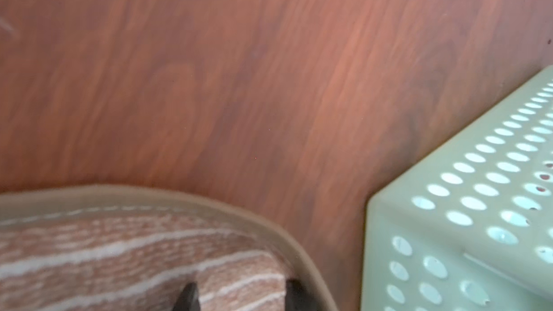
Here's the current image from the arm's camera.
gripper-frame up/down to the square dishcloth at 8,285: 3.0 cm up
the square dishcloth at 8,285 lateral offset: 5.0 cm left
